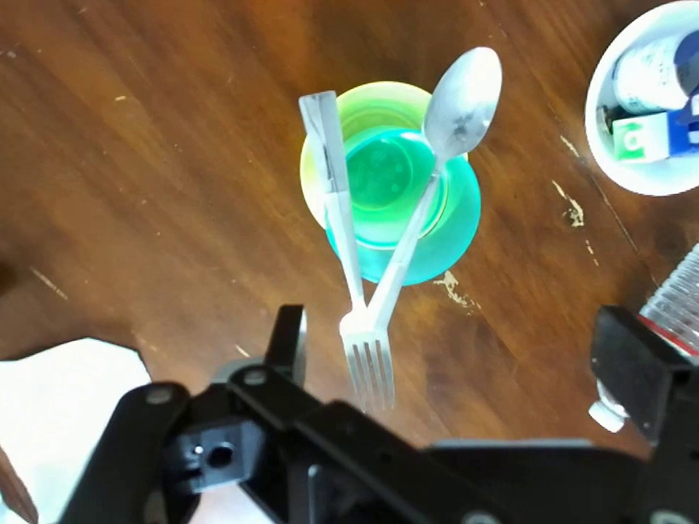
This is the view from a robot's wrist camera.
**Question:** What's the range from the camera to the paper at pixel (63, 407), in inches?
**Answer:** 18.3 in from the camera.

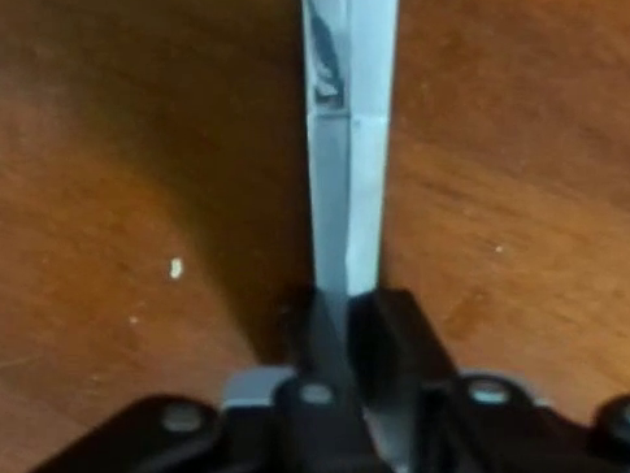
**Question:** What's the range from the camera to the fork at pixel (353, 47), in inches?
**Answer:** 6.3 in from the camera.

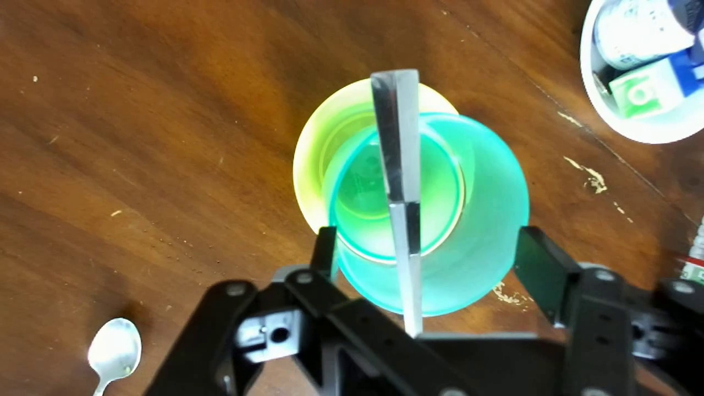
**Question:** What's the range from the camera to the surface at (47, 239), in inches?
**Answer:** 11.0 in from the camera.

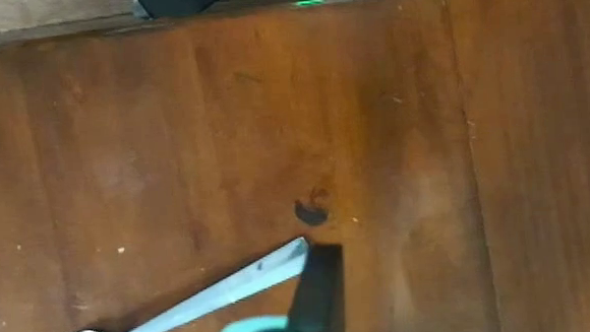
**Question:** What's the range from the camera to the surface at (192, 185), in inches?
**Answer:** 17.0 in from the camera.

